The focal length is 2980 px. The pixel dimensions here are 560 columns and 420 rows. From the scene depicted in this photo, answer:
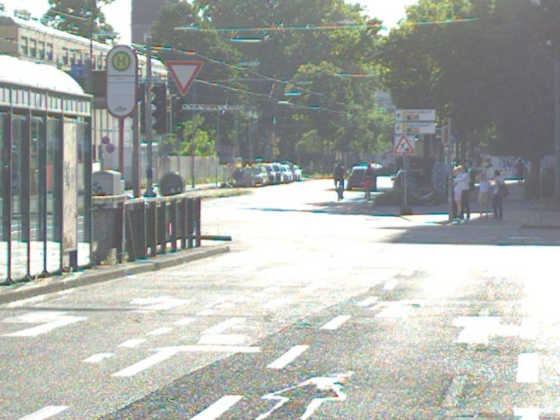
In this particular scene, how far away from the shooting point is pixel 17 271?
36.3m

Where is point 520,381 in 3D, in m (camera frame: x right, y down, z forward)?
(1.82, 1.28, 22.50)

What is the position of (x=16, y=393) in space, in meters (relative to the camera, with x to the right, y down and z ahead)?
(-1.86, 1.29, 21.20)

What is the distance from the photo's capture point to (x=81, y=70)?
4448cm

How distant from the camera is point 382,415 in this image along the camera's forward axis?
63.4ft

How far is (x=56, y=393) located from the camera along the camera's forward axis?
2116 centimetres

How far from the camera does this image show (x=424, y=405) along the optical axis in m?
20.1

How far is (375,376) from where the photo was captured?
75.1 feet

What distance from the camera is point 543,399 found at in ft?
67.7

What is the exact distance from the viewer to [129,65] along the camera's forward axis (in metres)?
49.4

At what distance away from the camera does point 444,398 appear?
20.6 meters
